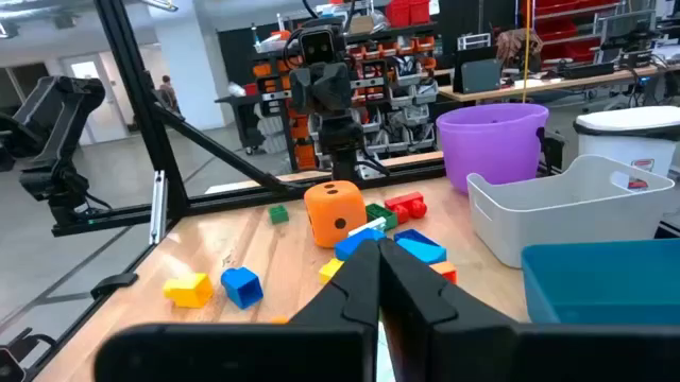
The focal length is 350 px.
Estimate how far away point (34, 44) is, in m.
4.33
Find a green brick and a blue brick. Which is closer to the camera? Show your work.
Green brick: at (376, 211), depth ≈ 55.2 cm
Blue brick: at (239, 280), depth ≈ 42.0 cm
Comparison: 42.0 < 55.2
Closer: blue brick
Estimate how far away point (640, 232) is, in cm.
38.5
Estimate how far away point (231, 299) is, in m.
0.43
